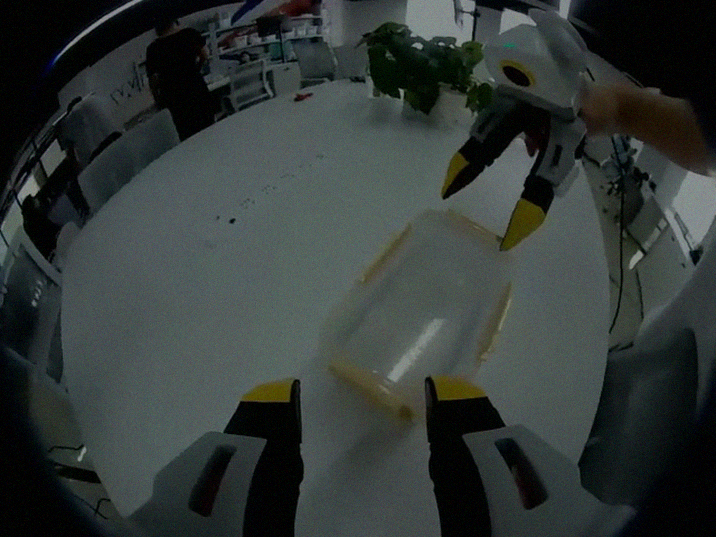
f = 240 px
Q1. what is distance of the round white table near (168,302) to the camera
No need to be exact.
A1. 0.23 meters

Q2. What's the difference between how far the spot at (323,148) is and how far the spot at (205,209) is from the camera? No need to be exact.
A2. 0.10 meters

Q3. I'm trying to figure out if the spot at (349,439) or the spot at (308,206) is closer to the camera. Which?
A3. the spot at (349,439)

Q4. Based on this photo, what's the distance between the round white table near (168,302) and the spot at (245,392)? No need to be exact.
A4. 0.17 meters

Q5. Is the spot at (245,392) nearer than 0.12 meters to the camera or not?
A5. no

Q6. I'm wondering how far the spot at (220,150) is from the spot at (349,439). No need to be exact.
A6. 0.64 meters

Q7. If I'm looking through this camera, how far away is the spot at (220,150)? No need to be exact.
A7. 0.46 meters

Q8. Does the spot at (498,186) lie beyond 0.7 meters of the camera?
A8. no

